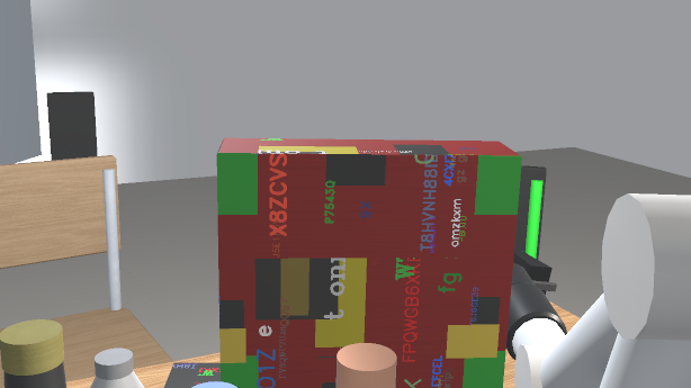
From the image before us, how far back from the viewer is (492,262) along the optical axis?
486 millimetres

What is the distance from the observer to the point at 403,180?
1.529 feet

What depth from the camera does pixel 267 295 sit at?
0.48 metres

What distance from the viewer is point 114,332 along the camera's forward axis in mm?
1743

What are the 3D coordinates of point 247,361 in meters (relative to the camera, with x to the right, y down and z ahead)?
(-0.065, 0.111, 0.490)

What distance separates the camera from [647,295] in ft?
0.99

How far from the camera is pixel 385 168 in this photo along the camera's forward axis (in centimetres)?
46.3

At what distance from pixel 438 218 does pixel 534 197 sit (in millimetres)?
1368

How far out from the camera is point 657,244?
297 millimetres

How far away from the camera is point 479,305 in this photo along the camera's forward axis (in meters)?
0.49

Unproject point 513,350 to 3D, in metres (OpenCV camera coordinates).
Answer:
(0.162, 0.150, 0.705)

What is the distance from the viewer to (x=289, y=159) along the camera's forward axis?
0.46 meters

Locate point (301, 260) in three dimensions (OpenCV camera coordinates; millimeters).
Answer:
(-28, 43, 475)
